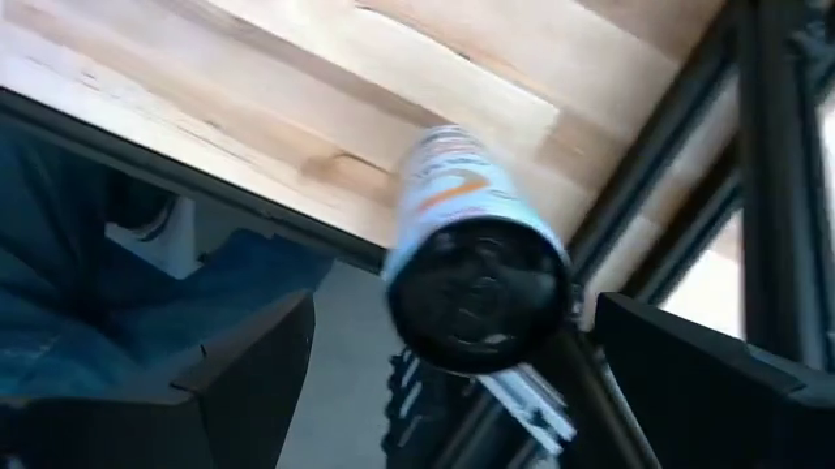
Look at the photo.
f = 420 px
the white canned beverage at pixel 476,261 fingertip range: 2 cm
